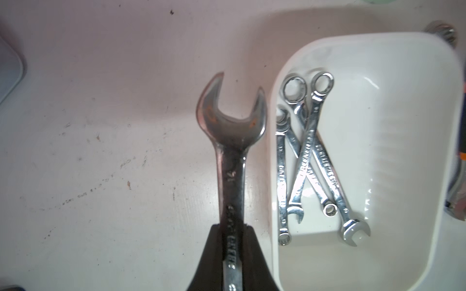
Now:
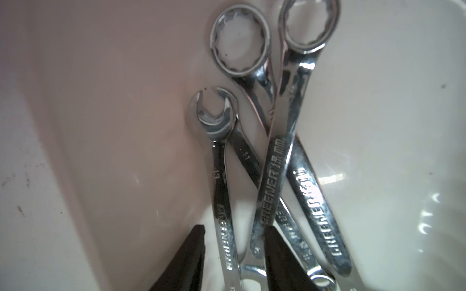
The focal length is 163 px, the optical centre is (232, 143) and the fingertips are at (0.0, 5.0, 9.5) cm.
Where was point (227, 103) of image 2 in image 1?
[288, 115]
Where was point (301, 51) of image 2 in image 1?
[318, 94]
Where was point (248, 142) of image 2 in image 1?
[294, 133]
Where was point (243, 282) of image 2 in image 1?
[288, 216]
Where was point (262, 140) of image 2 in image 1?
[301, 132]
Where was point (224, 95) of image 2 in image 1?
[286, 112]
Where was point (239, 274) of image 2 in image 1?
[286, 210]
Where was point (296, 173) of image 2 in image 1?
[316, 148]
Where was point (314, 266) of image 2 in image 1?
[325, 197]
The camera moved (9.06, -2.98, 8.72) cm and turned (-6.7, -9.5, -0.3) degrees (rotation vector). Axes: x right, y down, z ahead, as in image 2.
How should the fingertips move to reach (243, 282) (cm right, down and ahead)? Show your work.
Same point in image 1: (288, 216)
Lens distortion: small
With the camera's turn undone = (288, 216) rotated by (6.7, 9.5, 0.3) degrees = (317, 199)
Disparity in y = 199 - 282 = -83 px
Pixels from centre = 199 - 143 = 56 px
Depth = (focal length * move down - pixels from centre * move ahead) / disparity = (163 * (-2.98) - 56 * 8.72) / (-83) = (-485.74 - 488.32) / (-83) = -974.06 / (-83) = 11.7 cm
Right of the camera: about 0.8 cm
Down from the camera: about 9.4 cm
From the fingertips = (right, down, depth) - fingertips = (0.8, 9.4, 11.7) - (0.0, 5.0, 9.5) = (0.8, 4.4, 2.2) cm
Would closing now pinch that exact spot? no
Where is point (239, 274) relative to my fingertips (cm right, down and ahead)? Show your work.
Same point in image 1: (286, 210)
Lens distortion: small
With the camera's turn undone = (286, 210) rotated by (6.7, 9.5, 0.3) degrees = (315, 193)
Disparity in y = 193 - 274 = -81 px
Pixels from centre = 193 - 143 = 50 px
Depth = (focal length * move down - pixels from centre * move ahead) / disparity = (163 * (-2.98) - 50 * 8.72) / (-81) = (-485.74 - 436) / (-81) = -921.74 / (-81) = 11.4 cm
Right of the camera: about 0.5 cm
Down from the camera: about 8.6 cm
From the fingertips = (right, down, depth) - fingertips = (0.5, 8.6, 11.4) - (0.0, 5.0, 9.5) = (0.5, 3.6, 1.9) cm
Would closing now pinch that exact spot? no
